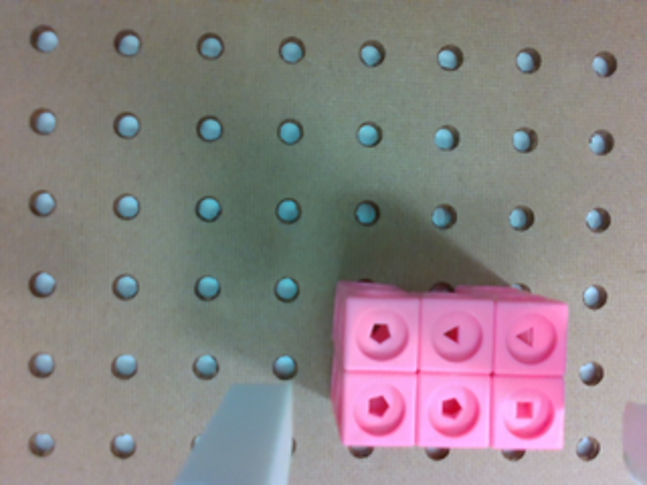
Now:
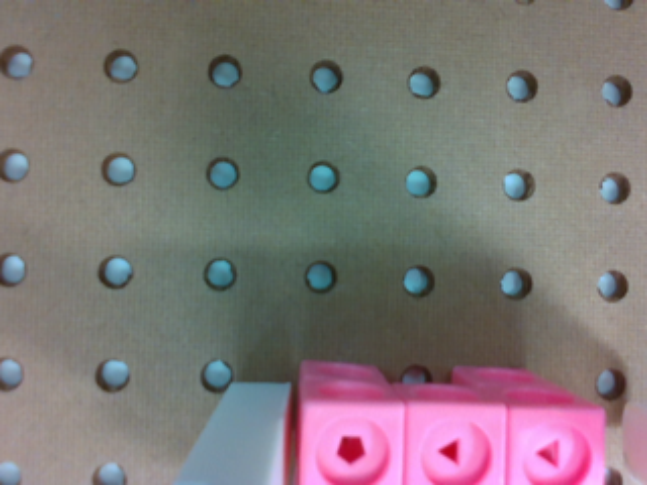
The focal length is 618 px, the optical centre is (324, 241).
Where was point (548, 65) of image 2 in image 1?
[550, 43]
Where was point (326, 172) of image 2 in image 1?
[371, 130]
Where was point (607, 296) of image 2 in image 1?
[594, 228]
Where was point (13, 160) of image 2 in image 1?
[126, 121]
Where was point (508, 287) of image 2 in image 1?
[515, 221]
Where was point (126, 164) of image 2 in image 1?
[214, 125]
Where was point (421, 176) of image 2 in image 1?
[447, 133]
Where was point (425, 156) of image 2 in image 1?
[451, 117]
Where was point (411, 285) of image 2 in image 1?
[438, 220]
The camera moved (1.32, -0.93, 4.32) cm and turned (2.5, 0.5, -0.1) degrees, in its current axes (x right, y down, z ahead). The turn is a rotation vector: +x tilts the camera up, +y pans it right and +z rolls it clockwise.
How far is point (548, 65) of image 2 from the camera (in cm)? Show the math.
Same point in image 1: (550, 43)
Lens distortion: small
Corrected for the turn = (550, 43) rotated by (-2.5, -0.5, 0.1) degrees = (541, 73)
Shift in y = 73 − 65 = 8 px, too small to triangulate
Estimated depth ≈ 16.3 cm
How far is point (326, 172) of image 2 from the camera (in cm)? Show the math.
Same point in image 1: (371, 130)
Lens distortion: small
Corrected for the turn = (371, 130) rotated by (-2.5, -0.5, 0.1) degrees = (365, 158)
Shift in x = 365 − 326 = 39 px
Pixels from centre = 365 − 324 = 41 px
Depth = (focal length × move right − pixels from centre × move ahead) / shift = (618 × 1.32 − 41 × 4.32) / 39 = (815.76 − 177.12) / 39 = 638.64 / 39 = 16.4 cm
